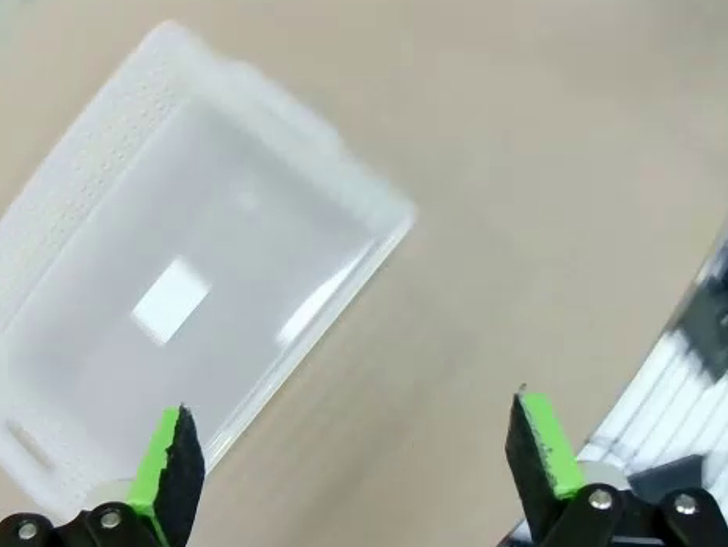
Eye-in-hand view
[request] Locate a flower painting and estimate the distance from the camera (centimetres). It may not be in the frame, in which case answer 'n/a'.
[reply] n/a
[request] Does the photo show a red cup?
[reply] nope
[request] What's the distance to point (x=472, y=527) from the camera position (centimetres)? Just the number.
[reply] 39.3
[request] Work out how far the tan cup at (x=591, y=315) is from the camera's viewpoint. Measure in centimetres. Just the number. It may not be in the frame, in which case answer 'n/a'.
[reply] n/a
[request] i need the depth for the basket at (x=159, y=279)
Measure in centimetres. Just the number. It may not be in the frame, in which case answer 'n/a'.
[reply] 40.0
